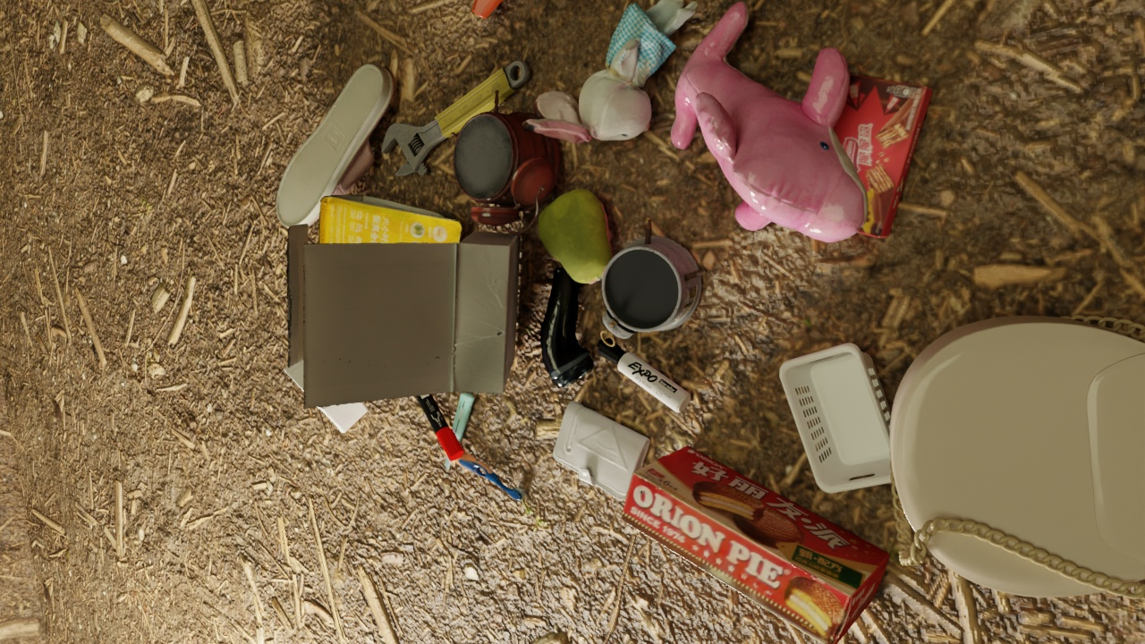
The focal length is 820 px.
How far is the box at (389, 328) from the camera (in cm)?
87.2
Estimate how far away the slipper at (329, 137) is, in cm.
116.0
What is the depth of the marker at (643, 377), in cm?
91.5
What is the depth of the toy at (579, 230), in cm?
92.4
